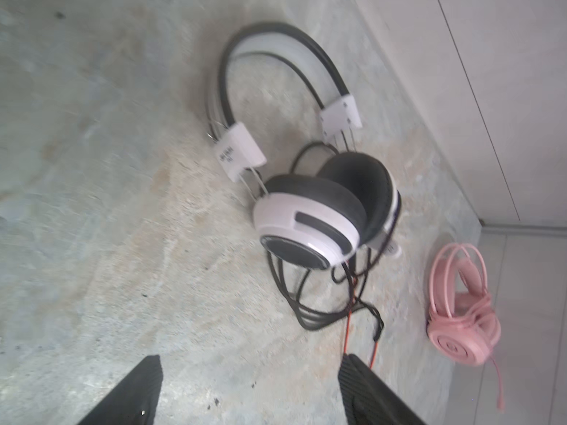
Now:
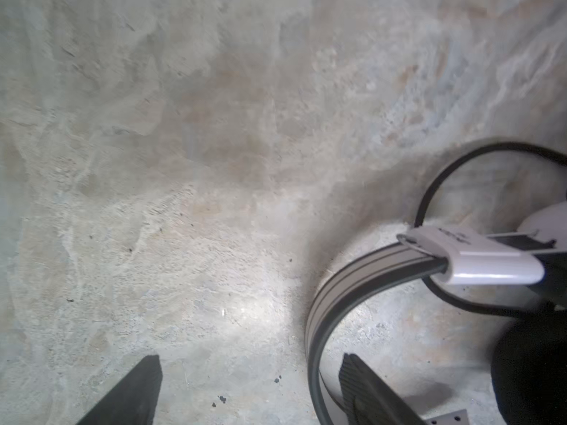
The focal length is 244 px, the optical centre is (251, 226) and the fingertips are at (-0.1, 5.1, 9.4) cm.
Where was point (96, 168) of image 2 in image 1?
[211, 210]
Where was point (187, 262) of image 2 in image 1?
[235, 287]
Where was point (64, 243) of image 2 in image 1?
[165, 249]
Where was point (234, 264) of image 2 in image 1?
[257, 296]
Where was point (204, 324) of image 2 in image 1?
[227, 335]
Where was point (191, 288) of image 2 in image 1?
[230, 306]
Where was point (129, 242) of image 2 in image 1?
[208, 263]
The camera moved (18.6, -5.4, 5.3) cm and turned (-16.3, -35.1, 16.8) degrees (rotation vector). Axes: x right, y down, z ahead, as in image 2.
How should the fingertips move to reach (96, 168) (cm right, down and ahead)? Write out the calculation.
Match in image 1: (211, 210)
Lens distortion: small
Corrected for the turn = (211, 210) rotated by (16.3, 35.1, -16.8) degrees = (354, 121)
Parallax in x = 354 − 96 = 258 px
Pixels from centre = 354 − 251 = 103 px
Depth = (focal length × move right − pixels from centre × move ahead) / parallax = (244 × 18.6 − 103 × 5.3) / 258 = (4538.4 − 545.9) / 258 = 3992.5 / 258 = 15.5 cm
Right of the camera ≈ -9.8 cm
Down from the camera ≈ -3.5 cm
Offset = (right, down, depth) − fingertips = (-9.8, -3.5, 15.5) − (-0.1, 5.1, 9.4) = (-9.7, -8.6, 6.1) cm
Would closing now pinch that exact spot? no
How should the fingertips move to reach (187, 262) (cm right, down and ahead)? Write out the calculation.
Match in image 1: (235, 287)
Lens distortion: small
Corrected for the turn = (235, 287) rotated by (16.3, 35.1, -16.8) degrees = (408, 197)
Parallax in x = 408 − 187 = 221 px
Pixels from centre = 408 − 251 = 157 px
Depth = (focal length × move right − pixels from centre × move ahead) / parallax = (244 × 18.6 − 157 × 5.3) / 221 = (4538.4 − 832.1) / 221 = 3706.3 / 221 = 16.8 cm
Right of the camera ≈ -4.4 cm
Down from the camera ≈ 2.3 cm
Offset = (right, down, depth) − fingertips = (-4.4, 2.3, 16.8) − (-0.1, 5.1, 9.4) = (-4.3, -2.8, 7.4) cm
Would closing now pinch that exact spot? no
